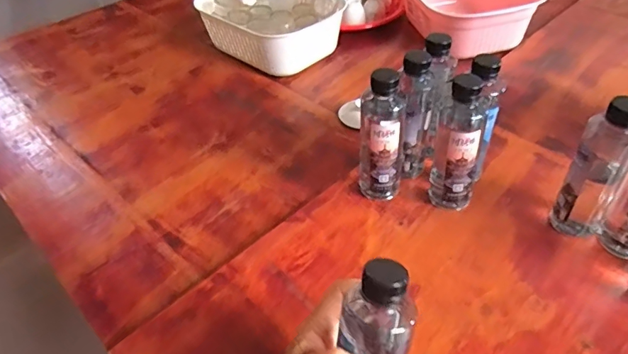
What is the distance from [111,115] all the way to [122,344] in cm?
47.0

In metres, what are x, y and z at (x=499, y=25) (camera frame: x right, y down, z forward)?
(0.336, -0.275, 0.820)

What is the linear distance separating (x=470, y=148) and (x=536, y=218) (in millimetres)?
138

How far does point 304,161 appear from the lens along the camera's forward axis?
69.1 cm

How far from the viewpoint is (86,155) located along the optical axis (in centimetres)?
74.3

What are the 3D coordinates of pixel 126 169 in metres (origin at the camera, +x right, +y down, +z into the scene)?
(-0.286, -0.012, 0.710)

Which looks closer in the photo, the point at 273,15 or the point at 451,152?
the point at 451,152

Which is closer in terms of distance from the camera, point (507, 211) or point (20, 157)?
point (507, 211)

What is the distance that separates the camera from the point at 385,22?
3.286ft

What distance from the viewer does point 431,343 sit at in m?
0.466

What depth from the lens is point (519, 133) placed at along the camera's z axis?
68.5 cm

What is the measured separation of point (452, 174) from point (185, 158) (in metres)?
0.403

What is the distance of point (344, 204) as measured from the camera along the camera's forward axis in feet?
1.988

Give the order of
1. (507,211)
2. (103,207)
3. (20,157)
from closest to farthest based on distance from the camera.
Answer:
(507,211), (103,207), (20,157)

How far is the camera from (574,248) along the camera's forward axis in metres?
0.534

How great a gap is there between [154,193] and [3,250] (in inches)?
55.81

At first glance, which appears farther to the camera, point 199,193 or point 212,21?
point 212,21

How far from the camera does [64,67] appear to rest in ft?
3.082

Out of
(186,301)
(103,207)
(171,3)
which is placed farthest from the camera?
(171,3)

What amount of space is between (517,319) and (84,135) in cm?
70.4

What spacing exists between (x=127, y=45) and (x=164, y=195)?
50.3 centimetres

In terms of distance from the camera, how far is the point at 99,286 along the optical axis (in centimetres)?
55.0

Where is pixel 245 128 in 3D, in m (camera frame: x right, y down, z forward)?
(-0.114, -0.081, 0.767)
